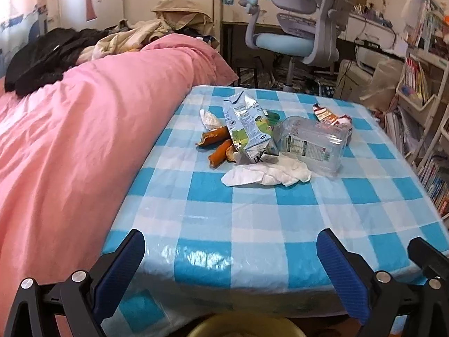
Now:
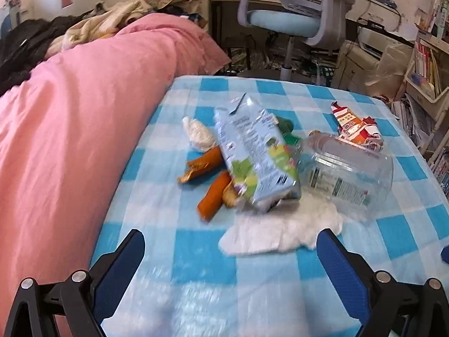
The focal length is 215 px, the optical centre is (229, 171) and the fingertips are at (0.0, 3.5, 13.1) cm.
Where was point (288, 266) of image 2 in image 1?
[268, 195]
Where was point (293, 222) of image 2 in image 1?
[272, 168]
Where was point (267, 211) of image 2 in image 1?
[256, 162]
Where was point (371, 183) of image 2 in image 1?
[327, 142]
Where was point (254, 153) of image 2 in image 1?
[247, 126]
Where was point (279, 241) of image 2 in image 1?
[261, 178]
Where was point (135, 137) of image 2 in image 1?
[165, 121]
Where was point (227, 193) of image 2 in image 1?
[229, 151]
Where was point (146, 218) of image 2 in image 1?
[172, 165]
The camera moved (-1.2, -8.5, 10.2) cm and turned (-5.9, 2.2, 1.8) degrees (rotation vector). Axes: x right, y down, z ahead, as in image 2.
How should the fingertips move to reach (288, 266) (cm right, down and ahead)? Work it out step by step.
Match in image 1: (268, 195)
Lens distortion: too large to triangulate
Depth by eye ~ 17.6 cm
Right of the camera ~ 5.3 cm
Down from the camera ~ 8.6 cm
Offset = (right, down, depth) - fingertips = (5.3, 8.6, 17.6) - (0.0, 3.5, 13.1) = (5.3, 5.1, 4.5) cm
Between the fingers? no
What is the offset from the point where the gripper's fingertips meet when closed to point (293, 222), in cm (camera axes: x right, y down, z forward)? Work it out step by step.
Match in image 1: (272, 168)
Lens distortion: small
With the camera's turn undone = (272, 168) rotated by (5.9, -2.2, -1.8) degrees = (263, 145)
Disparity in y = 145 - 222 = -77 px
Pixels from centre = 145 - 171 = -26 px
Depth = (focal length * move down - pixels from centre * move ahead) / disparity = (215 * (-8.5) - (-26) * 10.2) / (-77) = (-1827.5 - (-265.2)) / (-77) = -1562.3 / (-77) = 20.3 cm
Right of the camera ~ 6.3 cm
Down from the camera ~ 5.1 cm
Offset = (right, down, depth) - fingertips = (6.3, 5.1, 20.3) - (0.0, 3.5, 13.1) = (6.3, 1.6, 7.2) cm
Between the fingers? no
